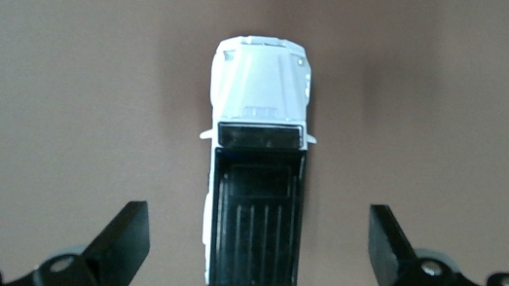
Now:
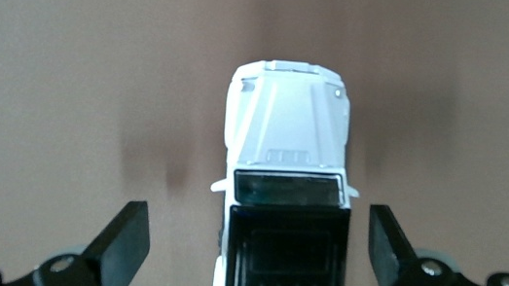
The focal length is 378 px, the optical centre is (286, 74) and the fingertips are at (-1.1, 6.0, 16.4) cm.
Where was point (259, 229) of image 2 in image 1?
[237, 164]
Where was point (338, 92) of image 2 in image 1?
[300, 61]
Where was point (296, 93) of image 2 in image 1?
[266, 62]
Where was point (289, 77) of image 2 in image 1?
[261, 49]
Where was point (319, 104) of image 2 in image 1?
[285, 71]
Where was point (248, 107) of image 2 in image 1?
[229, 73]
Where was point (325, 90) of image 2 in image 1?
[290, 60]
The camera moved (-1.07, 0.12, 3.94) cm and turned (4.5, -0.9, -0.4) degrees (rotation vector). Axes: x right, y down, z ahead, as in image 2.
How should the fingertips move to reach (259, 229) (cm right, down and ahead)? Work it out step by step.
Match in image 1: (237, 164)
Lens distortion: small
Without the rotation = (237, 164) rotated by (-4.5, 0.9, 0.4) degrees = (241, 195)
Shift in y = 195 - 229 = -34 px
Pixels from centre = 195 - 74 = 121 px
Depth = (focal length * move down - pixels from centre * move ahead) / shift = (378 * 0.12 - 121 * 3.94) / (-34) = (45.36 - 476.74) / (-34) = -431.38 / (-34) = 12.7 cm
Right of the camera = (x - centre x) * depth / focal length = (259 - 286) * 12.7 / 378 = -0.9 cm
Down from the camera = (y - centre y) * depth / focal length = (229 - 74) * 12.7 / 378 = 5.2 cm
Offset = (right, down, depth) - fingertips = (-0.9, 5.2, 12.7) - (-1.1, 6.0, 16.4) = (0.2, -0.8, -3.7) cm
Would the fingertips close on that exact spot? maybe
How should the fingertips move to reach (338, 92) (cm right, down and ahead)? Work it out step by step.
Match in image 1: (300, 61)
Lens distortion: small
Without the rotation = (300, 61) rotated by (-4.5, 0.9, 0.4) degrees = (306, 91)
Shift in x = 306 - 338 = -32 px
Pixels from centre = 306 - 286 = 20 px
Depth = (focal length * move right - pixels from centre * move ahead) / shift = (378 * (-1.07) - 20 * 3.94) / (-32) = (-404.46 - 78.8) / (-32) = -483.26 / (-32) = 15.1 cm
Right of the camera = (x - centre x) * depth / focal length = (338 - 286) * 15.1 / 378 = 2.1 cm
Down from the camera = (y - centre y) * depth / focal length = (92 - 74) * 15.1 / 378 = 0.7 cm
Offset = (right, down, depth) - fingertips = (2.1, 0.7, 15.1) - (-1.1, 6.0, 16.4) = (3.2, -5.3, -1.3) cm
Would the fingertips close on that exact spot? no
